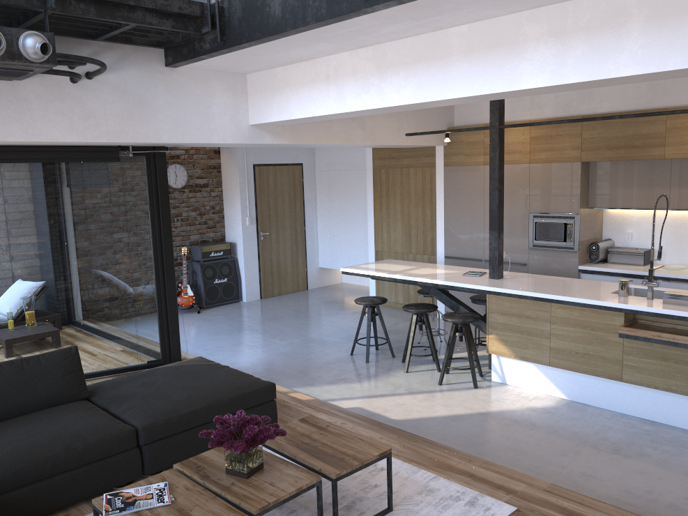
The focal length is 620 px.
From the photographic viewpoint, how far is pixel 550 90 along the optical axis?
3810 mm

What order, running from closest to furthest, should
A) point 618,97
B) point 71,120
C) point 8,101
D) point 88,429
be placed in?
point 88,429
point 8,101
point 71,120
point 618,97

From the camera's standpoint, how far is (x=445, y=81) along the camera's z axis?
13.5 feet

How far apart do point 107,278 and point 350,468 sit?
3509mm

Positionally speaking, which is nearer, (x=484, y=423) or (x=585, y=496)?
(x=585, y=496)

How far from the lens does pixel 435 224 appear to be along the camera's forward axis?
26.5 feet

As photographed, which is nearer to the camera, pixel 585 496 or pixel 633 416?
pixel 585 496

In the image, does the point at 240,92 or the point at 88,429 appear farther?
the point at 240,92

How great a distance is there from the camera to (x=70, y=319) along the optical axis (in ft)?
18.0

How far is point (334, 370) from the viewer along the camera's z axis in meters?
6.19

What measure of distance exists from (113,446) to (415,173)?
5.70 m

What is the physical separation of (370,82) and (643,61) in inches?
76.5

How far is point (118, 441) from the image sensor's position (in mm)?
3486

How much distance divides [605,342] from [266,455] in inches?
118

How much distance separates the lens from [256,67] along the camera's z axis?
5.31m

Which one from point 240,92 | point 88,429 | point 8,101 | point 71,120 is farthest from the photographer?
point 240,92

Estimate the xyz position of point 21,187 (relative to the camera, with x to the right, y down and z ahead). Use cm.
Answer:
(-270, -59, 521)

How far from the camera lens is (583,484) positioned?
3.81 m

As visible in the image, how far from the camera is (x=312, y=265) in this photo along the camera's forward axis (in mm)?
10572

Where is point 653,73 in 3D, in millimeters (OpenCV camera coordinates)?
(1611, -959, 3229)

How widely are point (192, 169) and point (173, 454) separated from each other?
6.30m

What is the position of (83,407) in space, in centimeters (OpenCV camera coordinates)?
(-162, 93, 385)

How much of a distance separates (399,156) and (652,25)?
5284 mm
